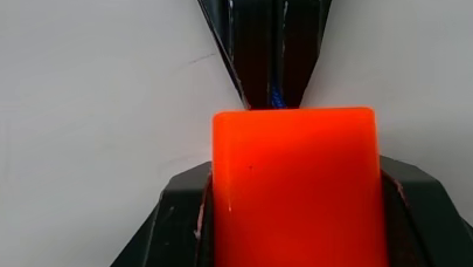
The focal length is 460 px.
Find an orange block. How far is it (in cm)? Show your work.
Location: (297, 182)
Endpoints: (214, 198), (381, 193)
Size in pixels = √((381 − 214)² + (198 − 193)²) = 167 px
Physical size ≈ 2.9 cm
Depth = focal length × physical size / size in pixels = 460 × 2.9 / 167 = 8.0 cm
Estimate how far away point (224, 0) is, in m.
0.091
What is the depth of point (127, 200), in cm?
10.1
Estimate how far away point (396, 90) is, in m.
0.107
